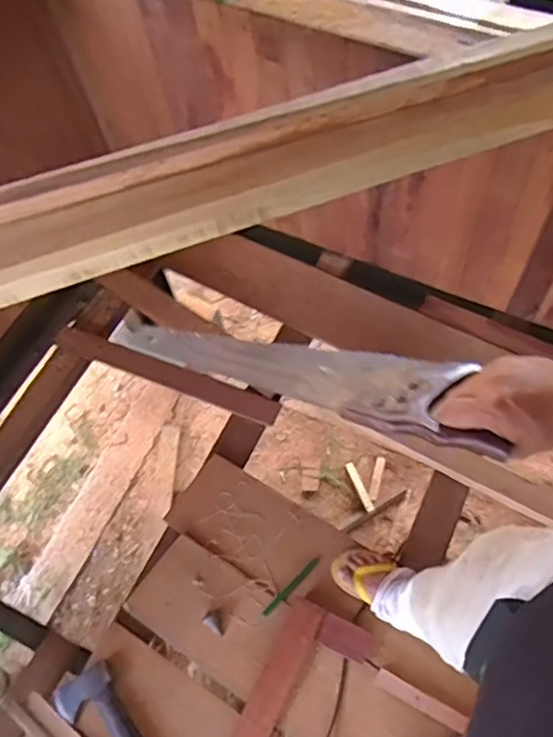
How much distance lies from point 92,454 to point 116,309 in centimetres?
93.9

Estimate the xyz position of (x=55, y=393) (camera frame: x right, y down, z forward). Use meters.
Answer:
(-0.569, 0.067, 1.625)

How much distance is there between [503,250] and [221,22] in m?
0.757

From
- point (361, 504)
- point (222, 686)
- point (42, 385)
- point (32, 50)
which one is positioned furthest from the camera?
point (361, 504)

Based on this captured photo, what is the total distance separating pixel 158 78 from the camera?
4.771 ft

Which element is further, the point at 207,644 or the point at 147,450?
the point at 147,450

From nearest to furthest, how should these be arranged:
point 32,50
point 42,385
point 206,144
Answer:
point 206,144
point 32,50
point 42,385

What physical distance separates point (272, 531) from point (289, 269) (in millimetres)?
684

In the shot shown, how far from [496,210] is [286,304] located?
1.851ft

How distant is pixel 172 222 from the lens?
879 mm

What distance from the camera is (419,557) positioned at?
6.060 ft

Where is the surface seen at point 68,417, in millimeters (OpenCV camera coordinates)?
(-846, 201, 2563)

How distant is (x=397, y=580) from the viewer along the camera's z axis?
1172mm

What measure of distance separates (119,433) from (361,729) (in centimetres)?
157.0

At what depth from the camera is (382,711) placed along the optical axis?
3.725 ft

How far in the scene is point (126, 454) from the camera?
7.776ft

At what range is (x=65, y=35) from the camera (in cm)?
145.1

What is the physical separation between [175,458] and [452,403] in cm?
191.6

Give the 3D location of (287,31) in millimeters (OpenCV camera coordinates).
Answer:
(23, -645, 1187)

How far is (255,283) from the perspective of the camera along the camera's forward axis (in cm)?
162.6

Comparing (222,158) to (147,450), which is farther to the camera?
(147,450)

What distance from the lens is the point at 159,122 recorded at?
1558mm

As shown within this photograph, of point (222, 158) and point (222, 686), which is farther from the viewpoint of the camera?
point (222, 686)
